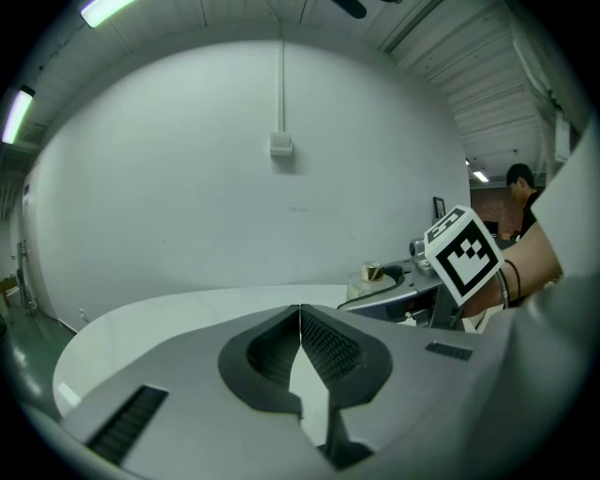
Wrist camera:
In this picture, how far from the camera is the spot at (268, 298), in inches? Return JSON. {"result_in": 19.4}
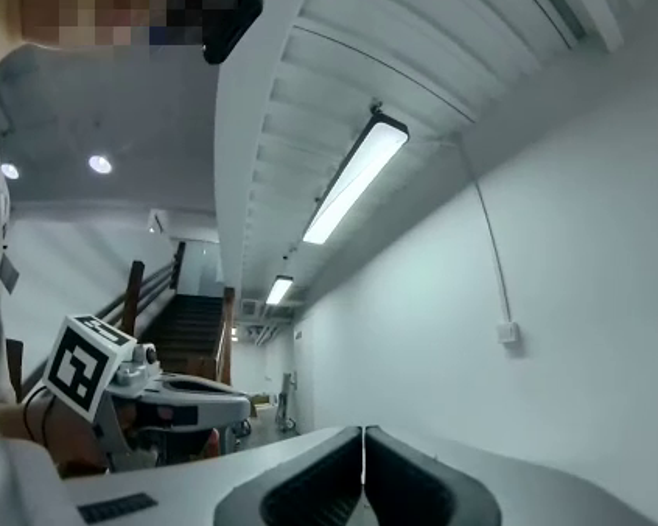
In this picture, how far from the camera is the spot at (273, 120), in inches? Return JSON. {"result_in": 54.3}
